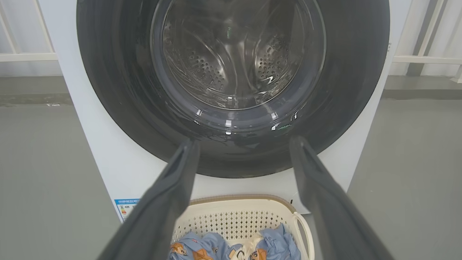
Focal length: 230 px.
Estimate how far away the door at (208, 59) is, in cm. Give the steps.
Physical size ~ 47.1 cm
Opposite edges: (82, 59), (384, 59)
Size in pixels = 384 - 82 = 302 px
Distance = focal length * physical size / size in pixels = 230 * 47.1 / 302 = 35.9 cm
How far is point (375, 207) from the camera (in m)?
0.67
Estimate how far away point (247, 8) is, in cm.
39.2
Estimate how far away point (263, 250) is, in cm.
46.0
